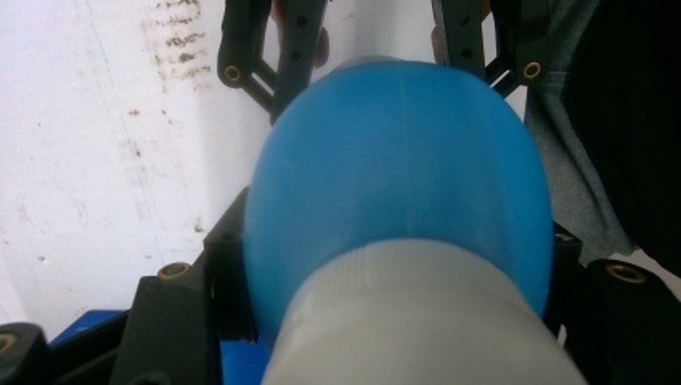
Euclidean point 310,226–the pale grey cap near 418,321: 35 millimeters.
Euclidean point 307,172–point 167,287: 41 millimeters.
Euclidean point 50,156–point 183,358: 304 millimeters.
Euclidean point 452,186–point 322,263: 33 millimeters.
